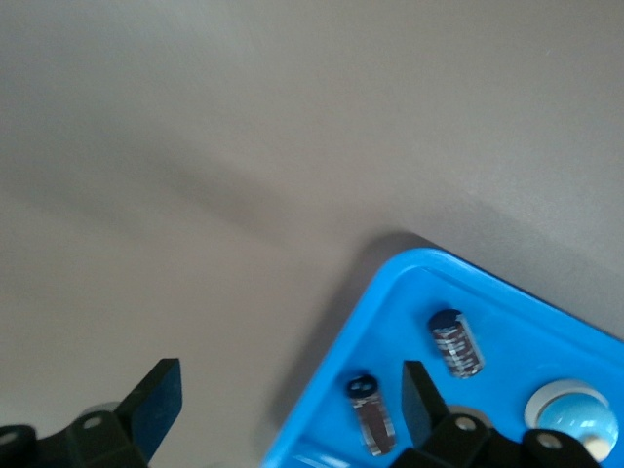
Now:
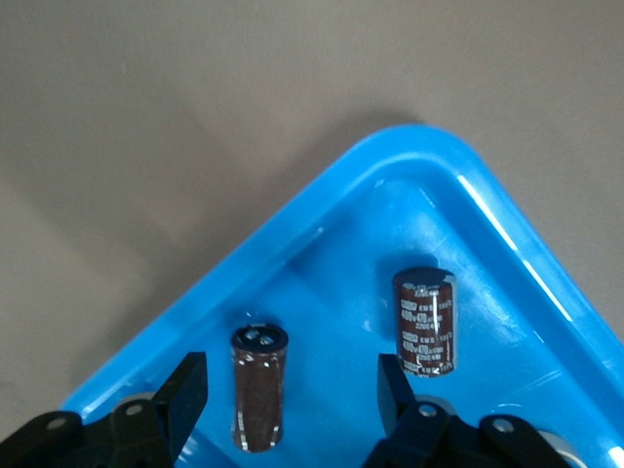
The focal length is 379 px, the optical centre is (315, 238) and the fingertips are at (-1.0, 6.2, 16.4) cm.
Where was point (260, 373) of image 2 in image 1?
[370, 409]
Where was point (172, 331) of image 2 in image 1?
[312, 400]
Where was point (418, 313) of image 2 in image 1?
[448, 344]
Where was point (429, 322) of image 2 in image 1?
[457, 347]
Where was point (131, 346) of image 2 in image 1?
[291, 418]
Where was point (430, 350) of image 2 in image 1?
[464, 362]
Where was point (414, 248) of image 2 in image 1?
[433, 302]
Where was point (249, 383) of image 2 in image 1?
[367, 416]
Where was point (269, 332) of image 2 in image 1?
[366, 381]
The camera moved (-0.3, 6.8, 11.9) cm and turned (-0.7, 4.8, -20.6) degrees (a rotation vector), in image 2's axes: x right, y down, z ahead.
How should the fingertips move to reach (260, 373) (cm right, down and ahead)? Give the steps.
Same point in image 1: (370, 409)
Lens distortion: small
Without the rotation = (370, 409) rotated by (0.7, -4.8, 20.6) degrees = (276, 406)
Disparity in y = 406 - 373 = 33 px
Pixels from centre = 406 - 238 = 168 px
Depth = (focal length · move down - pixels from centre · move ahead) / disparity = (379 · 6.8 - 168 · 11.9) / 33 = (2577.2 - 1999.2) / 33 = 578 / 33 = 17.5 cm
Right of the camera = (x - centre x) · depth / focal length = (260 - 315) · 17.5 / 379 = -2.5 cm
Down from the camera = (y - centre y) · depth / focal length = (373 - 238) · 17.5 / 379 = 6.2 cm
From the fingertips = (right, down, depth) - fingertips = (-2.5, 6.2, 17.5) - (-1.0, 6.2, 16.4) = (-1.5, 0.0, 1.1) cm
Would closing now pinch that exact spot? maybe
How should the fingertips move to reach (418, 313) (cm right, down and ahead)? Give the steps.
Same point in image 1: (448, 344)
Lens distortion: small
Without the rotation = (448, 344) rotated by (0.7, -4.8, 20.6) degrees = (370, 370)
Disparity in y = 370 - 313 = 57 px
Pixels from centre = 370 - 238 = 132 px
Depth = (focal length · move down - pixels from centre · move ahead) / disparity = (379 · 6.8 - 132 · 11.9) / 57 = (2577.2 - 1570.8) / 57 = 1006.4 / 57 = 17.7 cm
Right of the camera = (x - centre x) · depth / focal length = (418 - 315) · 17.7 / 379 = 4.8 cm
Down from the camera = (y - centre y) · depth / focal length = (313 - 238) · 17.7 / 379 = 3.5 cm
From the fingertips = (right, down, depth) - fingertips = (4.8, 3.5, 17.7) - (-1.0, 6.2, 16.4) = (5.8, -2.7, 1.3) cm
Would closing now pinch that exact spot? no
